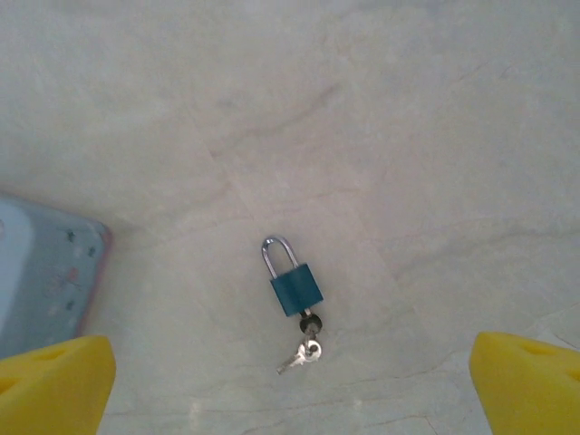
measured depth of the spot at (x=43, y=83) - 23cm
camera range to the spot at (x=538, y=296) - 22cm
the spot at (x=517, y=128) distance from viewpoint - 23cm
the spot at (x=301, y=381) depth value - 22cm
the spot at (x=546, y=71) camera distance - 24cm
